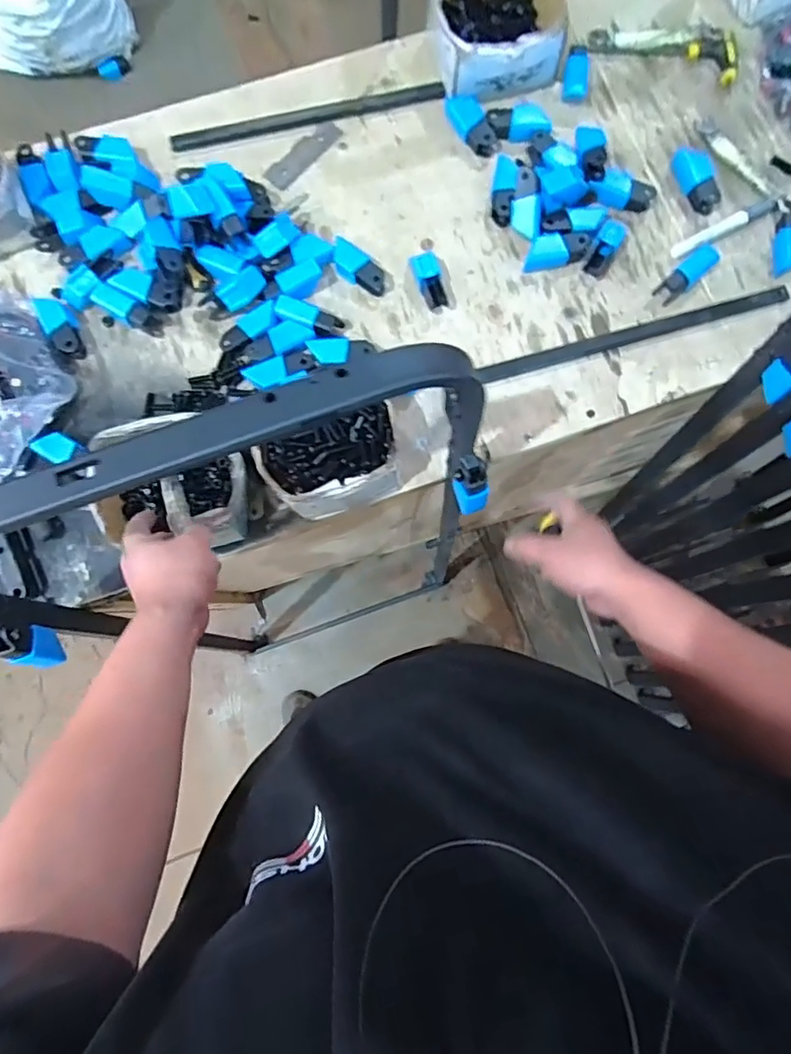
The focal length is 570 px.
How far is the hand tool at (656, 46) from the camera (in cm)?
79.6
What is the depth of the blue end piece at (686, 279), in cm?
72.4
